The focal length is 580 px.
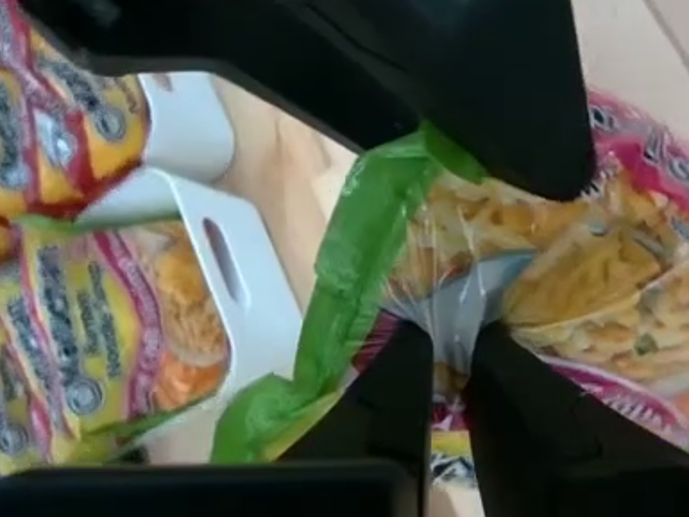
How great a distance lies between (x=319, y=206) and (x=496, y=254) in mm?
306

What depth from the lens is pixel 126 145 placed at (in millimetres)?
340

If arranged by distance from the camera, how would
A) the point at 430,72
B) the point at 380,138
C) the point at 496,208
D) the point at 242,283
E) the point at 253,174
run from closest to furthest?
the point at 430,72
the point at 496,208
the point at 380,138
the point at 242,283
the point at 253,174

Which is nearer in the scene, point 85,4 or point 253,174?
point 85,4

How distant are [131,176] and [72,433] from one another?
0.155 meters

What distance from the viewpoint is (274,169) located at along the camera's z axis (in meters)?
0.423

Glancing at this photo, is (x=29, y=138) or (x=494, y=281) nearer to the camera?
(x=494, y=281)

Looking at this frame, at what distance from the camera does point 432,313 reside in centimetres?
9.8

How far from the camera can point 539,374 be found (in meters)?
0.079

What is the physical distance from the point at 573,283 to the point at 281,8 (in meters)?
0.077

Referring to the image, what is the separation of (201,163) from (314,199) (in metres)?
0.077

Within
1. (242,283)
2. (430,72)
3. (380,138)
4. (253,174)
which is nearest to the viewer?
(430,72)

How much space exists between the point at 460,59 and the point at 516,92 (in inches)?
0.47

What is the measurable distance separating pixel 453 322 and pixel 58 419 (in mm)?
327

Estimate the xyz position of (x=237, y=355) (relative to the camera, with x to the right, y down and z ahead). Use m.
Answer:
(-0.057, 0.052, 0.318)

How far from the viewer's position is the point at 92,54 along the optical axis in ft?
0.384

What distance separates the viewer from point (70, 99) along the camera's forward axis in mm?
337

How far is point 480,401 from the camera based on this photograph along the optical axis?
3.23 inches

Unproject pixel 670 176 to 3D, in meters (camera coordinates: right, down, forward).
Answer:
(0.065, -0.016, 0.109)

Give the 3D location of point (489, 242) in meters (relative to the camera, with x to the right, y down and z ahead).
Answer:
(0.025, -0.003, 0.098)

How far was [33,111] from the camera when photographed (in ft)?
1.117

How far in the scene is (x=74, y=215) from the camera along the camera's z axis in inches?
13.93
